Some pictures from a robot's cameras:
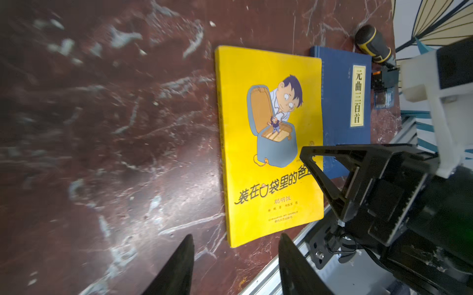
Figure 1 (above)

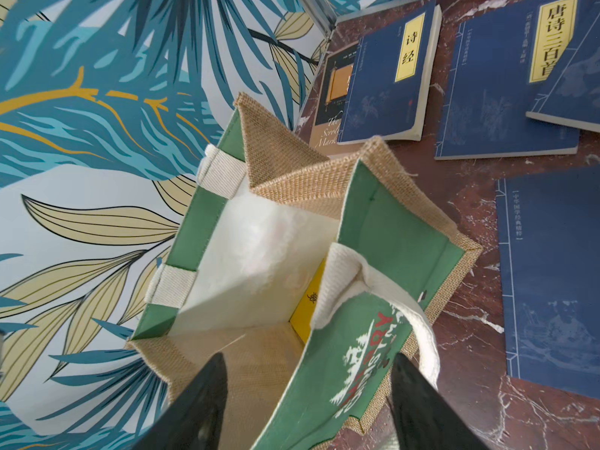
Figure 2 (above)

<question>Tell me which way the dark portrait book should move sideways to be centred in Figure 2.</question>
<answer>left</answer>
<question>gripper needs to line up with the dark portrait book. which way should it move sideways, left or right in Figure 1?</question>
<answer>right</answer>
